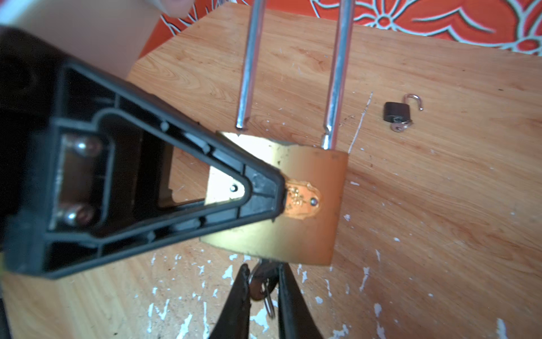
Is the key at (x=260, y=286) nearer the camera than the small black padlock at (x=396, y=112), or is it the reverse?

The key.

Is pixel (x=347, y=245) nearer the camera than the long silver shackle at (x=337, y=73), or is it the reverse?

The long silver shackle at (x=337, y=73).

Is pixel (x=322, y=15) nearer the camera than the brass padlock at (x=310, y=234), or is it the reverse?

The brass padlock at (x=310, y=234).

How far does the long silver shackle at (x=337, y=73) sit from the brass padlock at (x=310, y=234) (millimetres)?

Approximately 63 millimetres.

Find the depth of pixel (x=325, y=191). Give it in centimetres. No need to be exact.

Approximately 8 centimetres.

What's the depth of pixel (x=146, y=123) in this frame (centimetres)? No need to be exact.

Approximately 6 centimetres.

